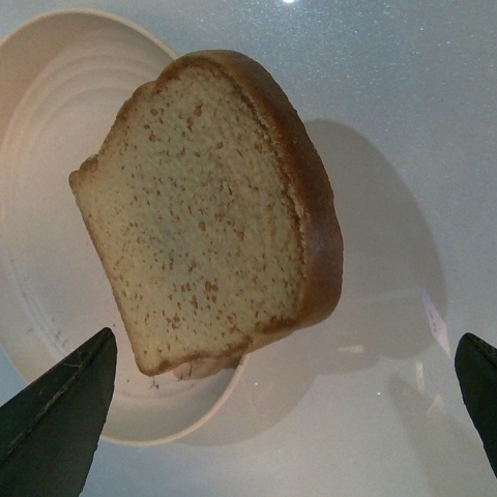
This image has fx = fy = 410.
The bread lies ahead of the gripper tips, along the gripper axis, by 6 cm.
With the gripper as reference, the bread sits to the left.
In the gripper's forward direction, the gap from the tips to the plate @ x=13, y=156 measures 17 cm.
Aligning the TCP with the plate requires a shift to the left.
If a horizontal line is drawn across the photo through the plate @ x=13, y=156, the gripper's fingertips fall below it.
